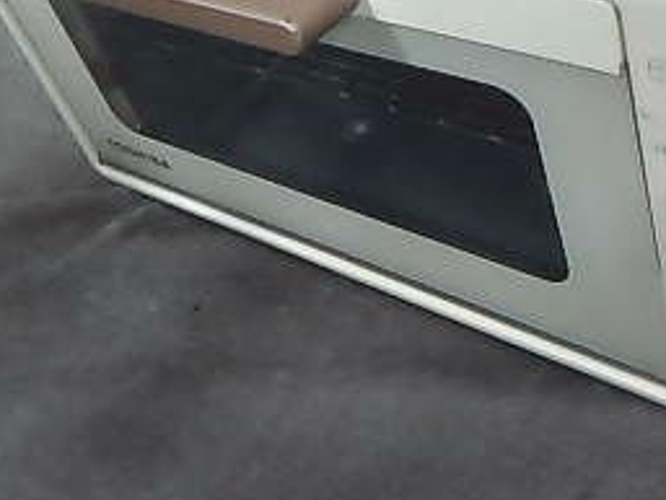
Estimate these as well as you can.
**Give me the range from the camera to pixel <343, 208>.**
Roughly 44.7 centimeters

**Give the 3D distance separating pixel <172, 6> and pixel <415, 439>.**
Roughly 18.9 centimeters

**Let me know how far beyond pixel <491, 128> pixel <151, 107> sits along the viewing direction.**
Roughly 13.6 centimeters

